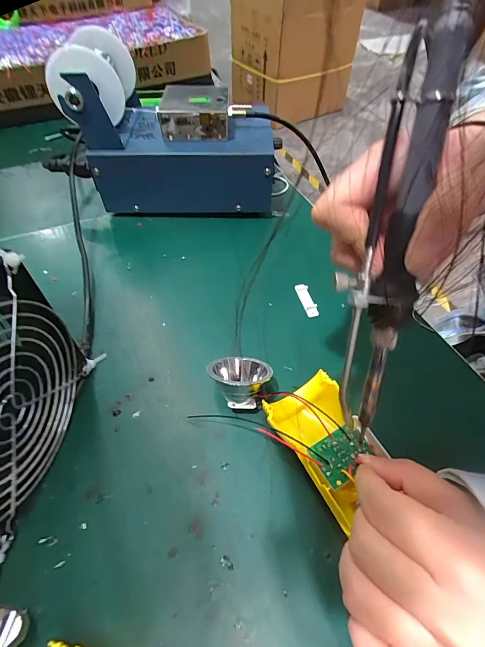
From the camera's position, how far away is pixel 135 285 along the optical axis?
31.2cm

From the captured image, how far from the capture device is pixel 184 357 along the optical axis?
27.1cm

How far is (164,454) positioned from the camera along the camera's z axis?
22.4cm

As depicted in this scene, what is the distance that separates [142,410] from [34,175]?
361 mm

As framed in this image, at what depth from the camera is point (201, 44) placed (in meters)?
0.538

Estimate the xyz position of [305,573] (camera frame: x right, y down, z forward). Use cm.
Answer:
(3.5, 13.7, 18.8)

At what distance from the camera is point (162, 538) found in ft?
0.645

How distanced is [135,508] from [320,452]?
0.115m

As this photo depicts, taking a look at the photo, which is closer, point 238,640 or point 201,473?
point 238,640

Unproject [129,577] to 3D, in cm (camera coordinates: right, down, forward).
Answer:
(-6.0, 13.6, 18.5)

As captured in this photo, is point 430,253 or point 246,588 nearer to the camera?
point 430,253

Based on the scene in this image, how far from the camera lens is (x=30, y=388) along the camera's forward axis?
0.188 meters

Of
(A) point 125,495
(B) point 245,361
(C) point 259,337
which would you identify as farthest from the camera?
(C) point 259,337

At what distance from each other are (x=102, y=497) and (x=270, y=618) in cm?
11.4

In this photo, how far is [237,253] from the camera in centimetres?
34.8

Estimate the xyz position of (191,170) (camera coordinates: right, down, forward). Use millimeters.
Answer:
(-50, -148, 334)

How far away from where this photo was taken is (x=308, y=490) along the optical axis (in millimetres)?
212

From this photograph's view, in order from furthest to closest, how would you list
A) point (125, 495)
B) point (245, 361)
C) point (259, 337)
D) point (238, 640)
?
point (259, 337)
point (245, 361)
point (125, 495)
point (238, 640)

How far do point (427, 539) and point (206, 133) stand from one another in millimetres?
358

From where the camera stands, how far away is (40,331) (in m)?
0.191

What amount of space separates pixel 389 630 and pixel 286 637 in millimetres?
64

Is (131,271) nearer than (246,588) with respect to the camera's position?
No

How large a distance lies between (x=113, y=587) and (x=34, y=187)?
0.443m
